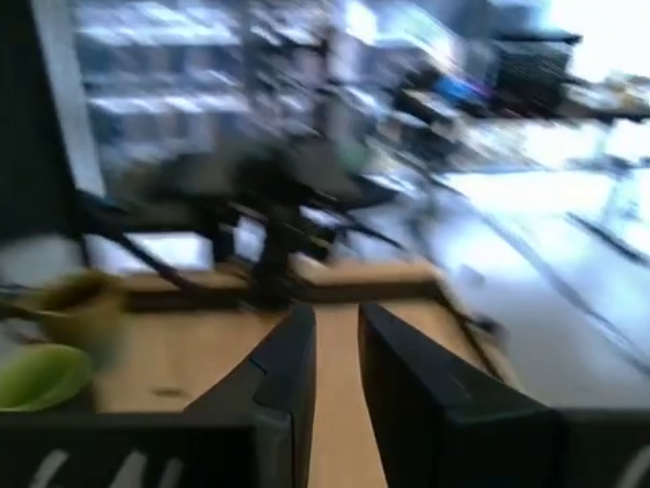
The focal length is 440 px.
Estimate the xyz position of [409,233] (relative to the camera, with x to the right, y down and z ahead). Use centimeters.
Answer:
(66.6, -8.0, 353.5)

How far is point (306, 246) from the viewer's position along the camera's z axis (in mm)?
701

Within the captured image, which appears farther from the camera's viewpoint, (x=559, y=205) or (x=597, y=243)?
(x=559, y=205)

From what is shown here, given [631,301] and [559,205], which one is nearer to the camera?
[631,301]

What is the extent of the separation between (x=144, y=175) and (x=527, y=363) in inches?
79.41

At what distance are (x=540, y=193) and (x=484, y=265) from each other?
4.729 ft

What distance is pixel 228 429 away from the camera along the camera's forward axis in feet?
0.110

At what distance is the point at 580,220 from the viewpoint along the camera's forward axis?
398.3 cm

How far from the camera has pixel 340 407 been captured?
2.314ft

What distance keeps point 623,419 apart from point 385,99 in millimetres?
3970

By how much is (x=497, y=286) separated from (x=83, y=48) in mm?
3597

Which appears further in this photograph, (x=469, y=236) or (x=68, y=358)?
(x=469, y=236)

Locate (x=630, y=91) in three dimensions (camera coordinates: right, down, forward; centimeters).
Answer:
(194.7, -97.4, 289.9)

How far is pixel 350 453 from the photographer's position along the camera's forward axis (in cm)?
63.1

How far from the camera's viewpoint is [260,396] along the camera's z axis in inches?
2.39

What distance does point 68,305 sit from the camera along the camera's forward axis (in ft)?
1.717

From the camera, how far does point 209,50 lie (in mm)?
3526

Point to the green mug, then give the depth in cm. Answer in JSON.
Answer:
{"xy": [29, 377], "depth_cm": 42.6}
